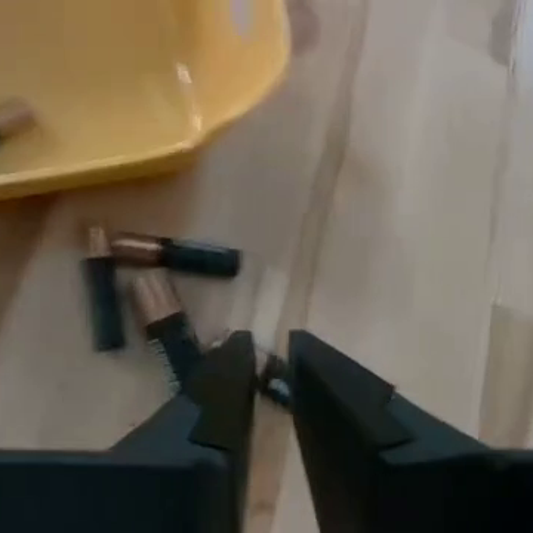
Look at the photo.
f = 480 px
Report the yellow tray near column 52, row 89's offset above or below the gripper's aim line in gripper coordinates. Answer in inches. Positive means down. -2.3
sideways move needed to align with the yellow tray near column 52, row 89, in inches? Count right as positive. -3.0
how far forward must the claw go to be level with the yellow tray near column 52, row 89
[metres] 0.089
